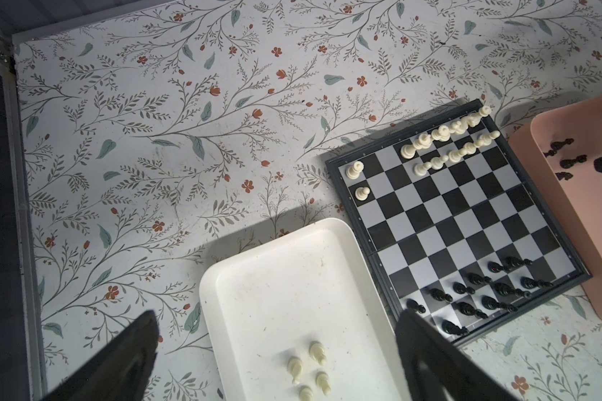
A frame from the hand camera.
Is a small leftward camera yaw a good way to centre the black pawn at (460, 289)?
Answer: no
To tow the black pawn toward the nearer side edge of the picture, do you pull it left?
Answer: no
